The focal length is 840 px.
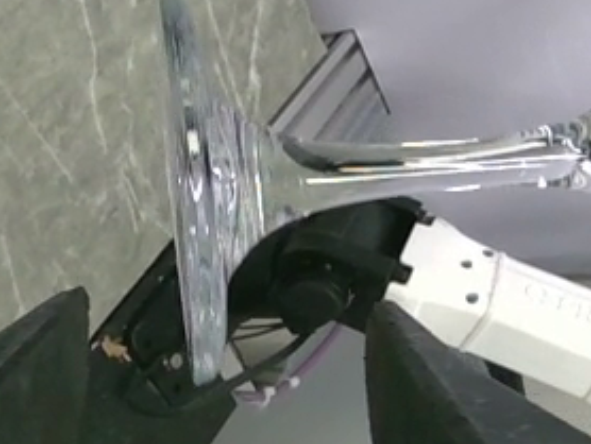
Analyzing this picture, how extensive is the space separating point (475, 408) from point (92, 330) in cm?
43.0

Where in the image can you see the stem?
(432, 154)

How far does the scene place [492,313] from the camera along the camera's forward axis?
0.47 metres

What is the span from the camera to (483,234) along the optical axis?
0.85m

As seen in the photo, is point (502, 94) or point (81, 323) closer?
point (81, 323)

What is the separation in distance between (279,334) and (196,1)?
0.803 ft

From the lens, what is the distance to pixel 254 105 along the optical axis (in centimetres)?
64.4

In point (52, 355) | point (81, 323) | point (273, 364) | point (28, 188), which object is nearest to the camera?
point (52, 355)

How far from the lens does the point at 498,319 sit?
18.63 inches

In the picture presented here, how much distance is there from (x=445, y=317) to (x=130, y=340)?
19.0 cm

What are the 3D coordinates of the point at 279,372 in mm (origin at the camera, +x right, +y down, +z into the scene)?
(-13, 114, 632)

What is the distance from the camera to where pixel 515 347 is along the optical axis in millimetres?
479

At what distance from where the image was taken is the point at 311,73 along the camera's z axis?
714 mm

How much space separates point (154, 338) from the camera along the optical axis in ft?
1.71

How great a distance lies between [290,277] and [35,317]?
38.2 cm

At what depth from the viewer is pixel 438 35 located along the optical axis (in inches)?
28.74

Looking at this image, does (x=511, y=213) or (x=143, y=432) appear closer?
(x=143, y=432)

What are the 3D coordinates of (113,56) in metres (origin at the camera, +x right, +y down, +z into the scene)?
(-0.116, -0.106, 0.526)
